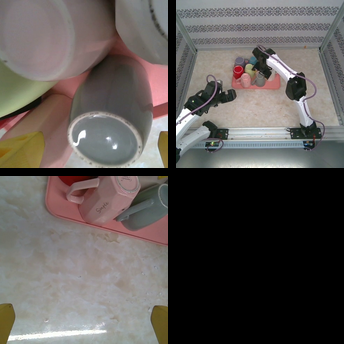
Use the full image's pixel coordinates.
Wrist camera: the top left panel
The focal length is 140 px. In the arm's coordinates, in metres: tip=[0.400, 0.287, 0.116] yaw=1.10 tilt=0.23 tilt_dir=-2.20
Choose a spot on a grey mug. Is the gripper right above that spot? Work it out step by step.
Grey mug: pixel (111, 116)
Spot straight below the gripper: (101, 138)
Offset right in the picture: about 0.007 m
Offset up in the picture: about 0.020 m
Picture right, in the arm's axes = (cos(yaw), sin(yaw)) = (cos(1.10), sin(1.10)) = (0.454, 0.891)
Picture up, in the arm's axes = (-sin(yaw), cos(yaw)) = (-0.891, 0.454)
Move = offset right * picture right + offset up * picture up = 0.007 * (0.454, 0.891) + 0.020 * (-0.891, 0.454) = (-0.015, 0.015) m
Goal = tip + move = (0.400, 0.287) + (-0.015, 0.015) = (0.385, 0.302) m
Distance to move = sqrt((-0.015)^2 + 0.015^2) = 0.021 m
Lined up (within 0.02 m)? 0.021 >= 0.02, so no
